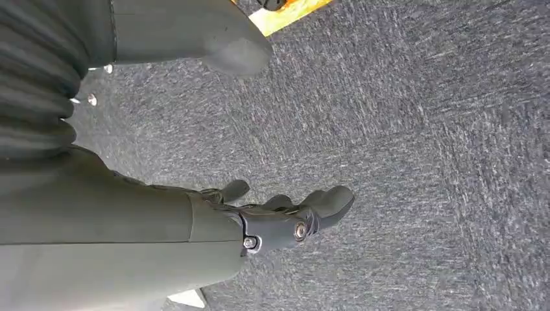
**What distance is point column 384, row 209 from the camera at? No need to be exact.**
Roughly 27 in.

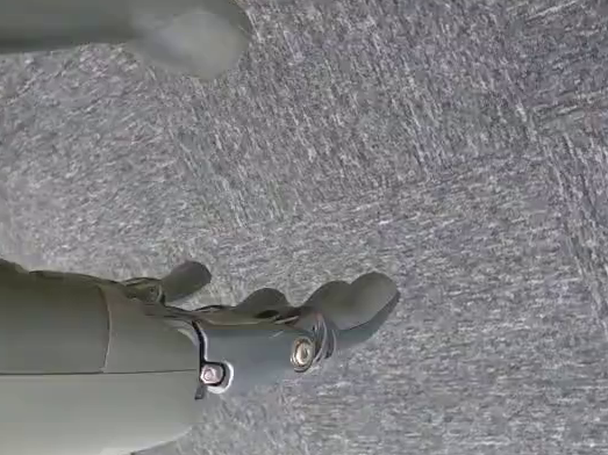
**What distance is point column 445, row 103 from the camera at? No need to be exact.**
Roughly 24 in.

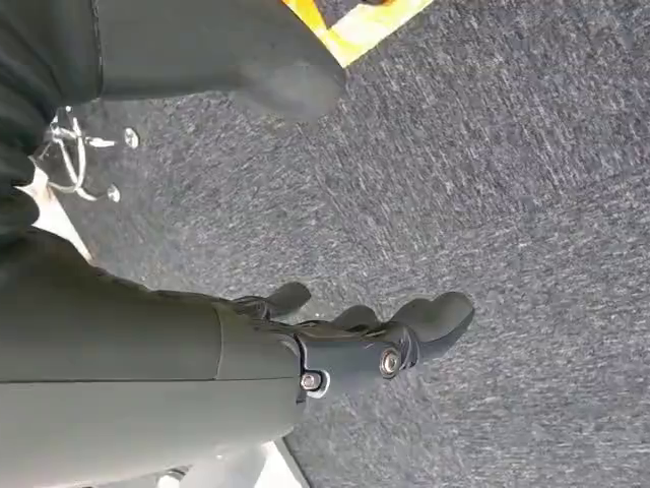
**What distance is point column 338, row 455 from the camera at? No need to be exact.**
Roughly 43 in.

